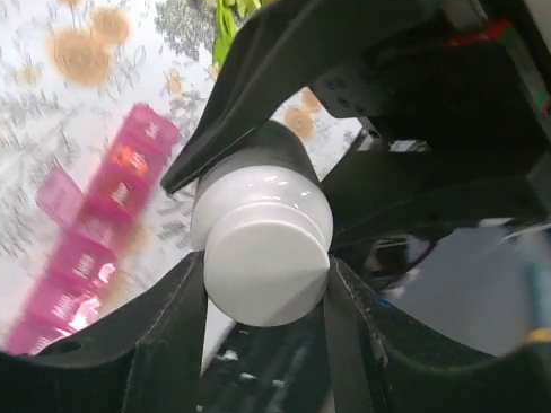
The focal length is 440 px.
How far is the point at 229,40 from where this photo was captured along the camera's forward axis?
0.43 metres

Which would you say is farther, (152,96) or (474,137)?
(152,96)

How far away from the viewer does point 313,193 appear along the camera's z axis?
148 mm

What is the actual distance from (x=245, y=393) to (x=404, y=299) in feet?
0.80

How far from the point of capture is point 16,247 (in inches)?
11.24

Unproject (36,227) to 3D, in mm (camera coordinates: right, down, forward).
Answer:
(-161, 14, 295)

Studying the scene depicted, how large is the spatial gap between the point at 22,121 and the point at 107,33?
4.10 inches

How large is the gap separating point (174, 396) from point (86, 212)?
0.787 ft

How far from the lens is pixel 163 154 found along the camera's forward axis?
340mm

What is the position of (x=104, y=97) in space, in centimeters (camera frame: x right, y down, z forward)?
(-13.3, -8.5, 34.3)

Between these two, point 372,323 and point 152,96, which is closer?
point 372,323

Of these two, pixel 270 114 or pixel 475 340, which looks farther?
pixel 475 340

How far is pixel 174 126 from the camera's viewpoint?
351 mm

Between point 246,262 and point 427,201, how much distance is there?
0.234 ft

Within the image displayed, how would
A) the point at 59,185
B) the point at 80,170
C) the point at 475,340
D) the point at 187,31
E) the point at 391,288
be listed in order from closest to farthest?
the point at 59,185 → the point at 80,170 → the point at 187,31 → the point at 391,288 → the point at 475,340

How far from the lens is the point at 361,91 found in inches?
7.00

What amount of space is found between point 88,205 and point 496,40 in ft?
0.89

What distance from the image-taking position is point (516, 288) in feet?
2.34

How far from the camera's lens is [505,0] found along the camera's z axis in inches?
4.70

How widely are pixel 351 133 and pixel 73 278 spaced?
13.85 inches

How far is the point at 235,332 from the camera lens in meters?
0.38

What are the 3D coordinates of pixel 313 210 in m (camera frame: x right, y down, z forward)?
(0.012, 0.001, 0.146)

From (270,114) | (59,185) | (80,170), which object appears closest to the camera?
(270,114)
